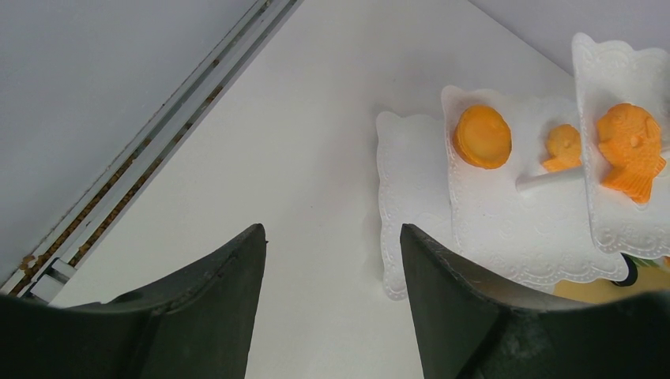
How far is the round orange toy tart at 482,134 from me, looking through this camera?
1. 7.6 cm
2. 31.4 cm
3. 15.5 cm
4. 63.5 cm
2.
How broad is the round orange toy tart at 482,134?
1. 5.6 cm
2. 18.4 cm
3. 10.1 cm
1.
